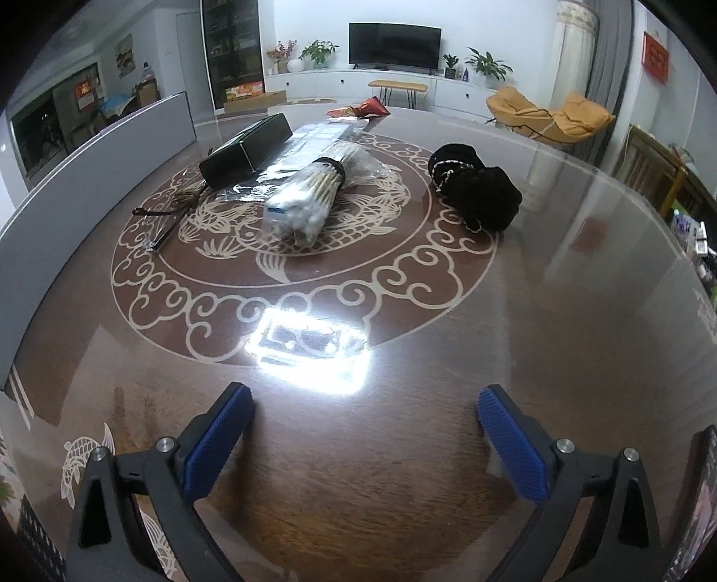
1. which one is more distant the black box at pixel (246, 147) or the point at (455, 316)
black box at pixel (246, 147)
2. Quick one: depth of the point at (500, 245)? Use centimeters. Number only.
18.4
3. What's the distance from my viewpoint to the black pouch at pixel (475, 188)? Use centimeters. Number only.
17.1
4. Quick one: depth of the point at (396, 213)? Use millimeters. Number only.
202
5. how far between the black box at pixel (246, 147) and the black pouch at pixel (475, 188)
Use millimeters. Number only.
194
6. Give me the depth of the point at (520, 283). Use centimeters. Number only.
16.2
